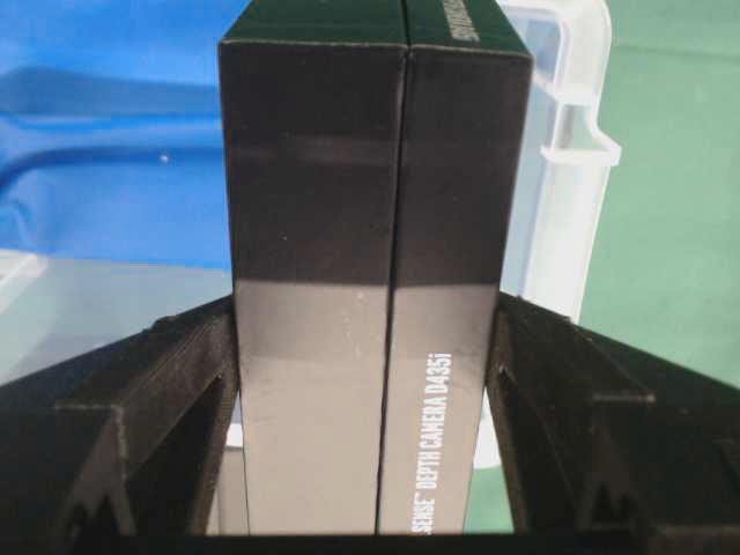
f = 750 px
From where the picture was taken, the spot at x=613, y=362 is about 10.7 centimeters away.
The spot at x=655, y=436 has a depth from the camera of 8.4 centimeters.
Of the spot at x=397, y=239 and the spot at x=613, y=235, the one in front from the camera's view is the spot at x=397, y=239.
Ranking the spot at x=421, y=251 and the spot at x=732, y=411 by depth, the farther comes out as the spot at x=421, y=251.
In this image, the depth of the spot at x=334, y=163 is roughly 12.8 centimeters.
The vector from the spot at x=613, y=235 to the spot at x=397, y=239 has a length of 33.4 centimeters.
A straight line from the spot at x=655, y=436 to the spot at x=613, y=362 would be 2.4 centimeters long.
